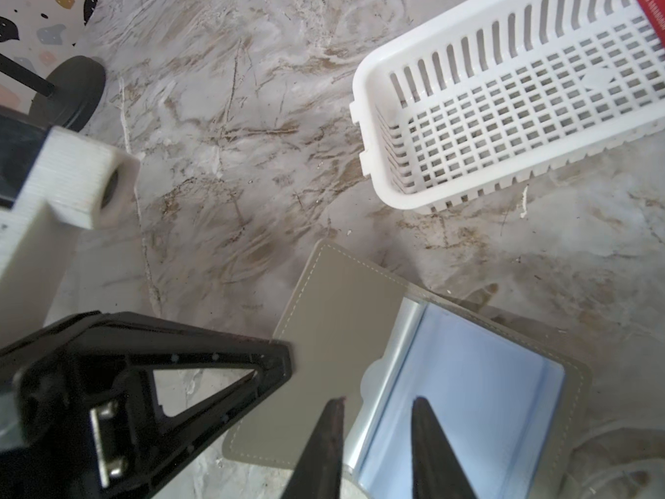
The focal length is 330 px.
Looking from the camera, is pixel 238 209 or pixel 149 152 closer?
pixel 238 209

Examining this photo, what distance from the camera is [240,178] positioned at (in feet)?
0.94

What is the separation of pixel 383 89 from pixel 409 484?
211mm

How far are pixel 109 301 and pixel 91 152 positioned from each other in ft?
0.76

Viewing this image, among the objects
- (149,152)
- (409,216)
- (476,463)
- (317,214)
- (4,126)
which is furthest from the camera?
(149,152)

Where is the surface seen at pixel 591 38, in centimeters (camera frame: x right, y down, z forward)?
(15.8, -12.0, 17.4)

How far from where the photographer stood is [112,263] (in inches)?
13.15

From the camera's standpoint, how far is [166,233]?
31.1cm

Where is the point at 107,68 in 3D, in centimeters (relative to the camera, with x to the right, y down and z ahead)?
(-27.7, -21.3, 44.3)

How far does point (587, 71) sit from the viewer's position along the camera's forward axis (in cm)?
17.1

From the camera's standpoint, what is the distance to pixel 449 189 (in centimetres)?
15.7

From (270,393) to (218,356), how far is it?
0.096 feet

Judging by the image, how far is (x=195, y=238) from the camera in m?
0.29

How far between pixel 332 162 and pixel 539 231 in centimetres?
14.7

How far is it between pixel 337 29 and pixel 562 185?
22.0 cm

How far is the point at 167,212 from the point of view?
0.32 m

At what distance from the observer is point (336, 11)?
285 millimetres

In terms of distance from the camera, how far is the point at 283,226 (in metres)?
0.25

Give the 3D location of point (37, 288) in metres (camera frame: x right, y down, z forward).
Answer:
(-0.108, 0.013, 0.140)

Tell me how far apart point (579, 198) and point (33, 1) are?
0.72 meters

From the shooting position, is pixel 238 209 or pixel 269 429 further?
pixel 238 209

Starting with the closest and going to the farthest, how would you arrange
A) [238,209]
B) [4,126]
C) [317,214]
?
1. [4,126]
2. [317,214]
3. [238,209]

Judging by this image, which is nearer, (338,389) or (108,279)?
(338,389)
